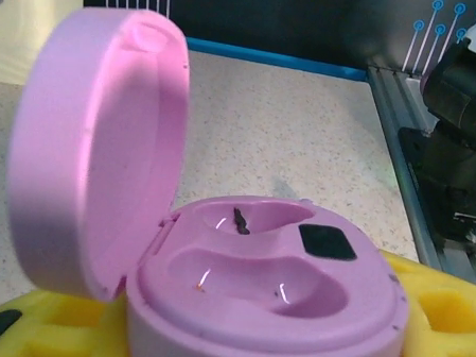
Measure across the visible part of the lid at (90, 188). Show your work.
Physical size ~ 3.7 cm
Opposite edges: (73, 294), (120, 8)
Size in the image = sqrt((120 - 73)**2 + (294 - 8)**2) = 290 px
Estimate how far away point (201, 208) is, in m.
0.084
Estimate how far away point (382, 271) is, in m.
0.062
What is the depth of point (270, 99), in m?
0.574
